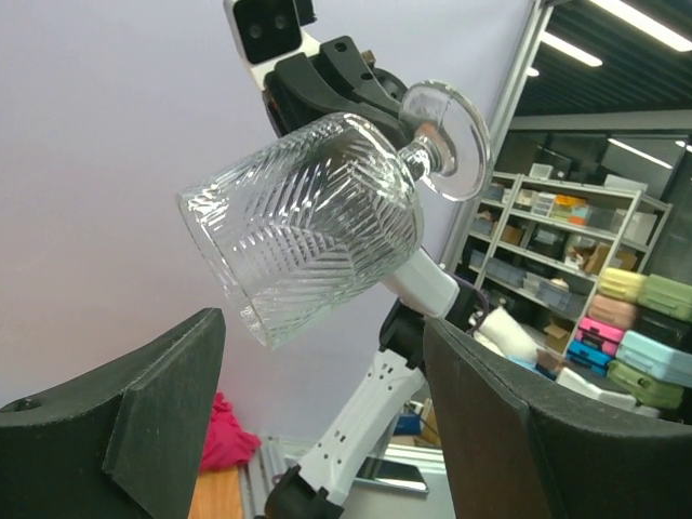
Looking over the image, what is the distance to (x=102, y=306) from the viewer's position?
2.412 feet

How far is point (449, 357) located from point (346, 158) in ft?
0.244

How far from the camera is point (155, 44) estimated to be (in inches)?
26.21

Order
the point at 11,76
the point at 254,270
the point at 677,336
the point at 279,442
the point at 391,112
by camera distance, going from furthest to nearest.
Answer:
1. the point at 677,336
2. the point at 279,442
3. the point at 11,76
4. the point at 391,112
5. the point at 254,270

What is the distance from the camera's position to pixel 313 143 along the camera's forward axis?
0.161m

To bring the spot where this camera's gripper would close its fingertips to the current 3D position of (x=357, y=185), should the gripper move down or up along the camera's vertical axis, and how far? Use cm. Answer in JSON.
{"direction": "up", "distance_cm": 4.5}

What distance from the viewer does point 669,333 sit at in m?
3.356

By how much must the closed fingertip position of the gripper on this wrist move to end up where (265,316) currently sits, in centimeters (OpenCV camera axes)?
(-1.8, -0.2, 0.0)

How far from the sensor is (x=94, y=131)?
0.670 metres

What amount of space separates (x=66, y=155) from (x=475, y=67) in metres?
0.678

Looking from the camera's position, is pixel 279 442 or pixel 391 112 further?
pixel 279 442

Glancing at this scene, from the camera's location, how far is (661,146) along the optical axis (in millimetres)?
4158

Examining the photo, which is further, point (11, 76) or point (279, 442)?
point (279, 442)

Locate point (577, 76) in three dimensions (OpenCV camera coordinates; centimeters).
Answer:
(201.4, -159.5, 414.6)

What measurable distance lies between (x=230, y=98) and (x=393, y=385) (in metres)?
0.489

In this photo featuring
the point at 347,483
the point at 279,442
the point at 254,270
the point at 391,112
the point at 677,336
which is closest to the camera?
the point at 254,270

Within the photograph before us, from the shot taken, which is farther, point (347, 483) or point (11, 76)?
point (11, 76)

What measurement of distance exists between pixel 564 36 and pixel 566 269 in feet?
6.200

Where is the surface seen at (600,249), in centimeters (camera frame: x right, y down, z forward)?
(216.3, -8.6, 405.8)

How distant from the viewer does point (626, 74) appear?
3.839 m

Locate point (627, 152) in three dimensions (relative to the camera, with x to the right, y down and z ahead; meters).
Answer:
(2.557, -0.968, 4.344)

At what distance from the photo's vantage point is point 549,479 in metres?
0.067

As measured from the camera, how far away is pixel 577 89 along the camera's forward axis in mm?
4347

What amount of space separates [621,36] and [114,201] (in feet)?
12.466

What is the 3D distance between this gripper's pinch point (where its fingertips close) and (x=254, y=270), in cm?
2.7

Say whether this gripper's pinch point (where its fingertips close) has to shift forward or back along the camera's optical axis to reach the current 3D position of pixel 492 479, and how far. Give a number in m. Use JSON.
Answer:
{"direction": "back", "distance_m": 0.059}
